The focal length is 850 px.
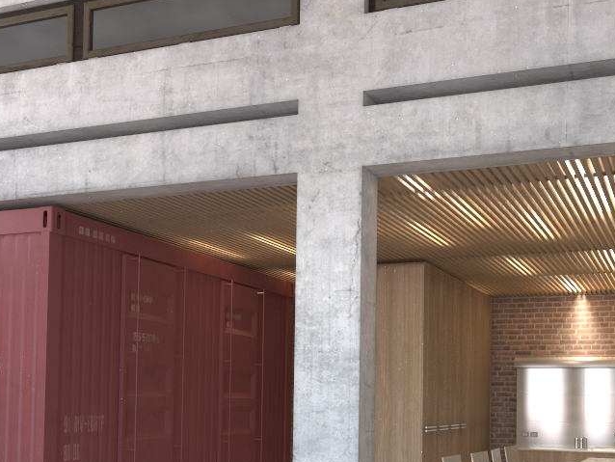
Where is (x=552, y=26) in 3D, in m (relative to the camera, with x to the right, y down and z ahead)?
(1.67, -1.37, 5.95)

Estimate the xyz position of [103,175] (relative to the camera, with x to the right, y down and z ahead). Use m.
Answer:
(-1.69, -0.44, 7.34)

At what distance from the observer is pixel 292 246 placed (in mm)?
9614

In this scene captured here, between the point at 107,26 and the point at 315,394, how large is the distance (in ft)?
12.3

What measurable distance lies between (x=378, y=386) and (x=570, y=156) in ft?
15.8

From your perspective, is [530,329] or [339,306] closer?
[339,306]

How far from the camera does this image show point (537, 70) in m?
5.98

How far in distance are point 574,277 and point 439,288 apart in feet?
6.82

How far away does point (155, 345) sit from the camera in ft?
29.0

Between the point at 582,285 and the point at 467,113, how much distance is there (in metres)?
6.81

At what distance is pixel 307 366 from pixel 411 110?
6.58 feet

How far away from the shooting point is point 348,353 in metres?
6.12

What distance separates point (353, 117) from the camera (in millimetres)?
6459

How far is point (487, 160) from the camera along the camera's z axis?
6.12 metres

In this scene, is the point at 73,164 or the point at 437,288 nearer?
the point at 73,164

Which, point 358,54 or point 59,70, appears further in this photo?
point 59,70

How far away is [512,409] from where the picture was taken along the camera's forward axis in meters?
13.2

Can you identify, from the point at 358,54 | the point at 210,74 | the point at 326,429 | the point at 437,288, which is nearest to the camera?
the point at 326,429

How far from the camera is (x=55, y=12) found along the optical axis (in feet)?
26.1

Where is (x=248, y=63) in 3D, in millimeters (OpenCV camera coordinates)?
(-452, -1281, 6934)

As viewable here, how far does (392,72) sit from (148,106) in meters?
2.11

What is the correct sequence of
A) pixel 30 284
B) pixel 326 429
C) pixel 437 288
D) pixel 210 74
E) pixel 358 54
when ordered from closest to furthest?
pixel 326 429 < pixel 358 54 < pixel 210 74 < pixel 30 284 < pixel 437 288

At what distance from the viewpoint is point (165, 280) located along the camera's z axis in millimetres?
9111
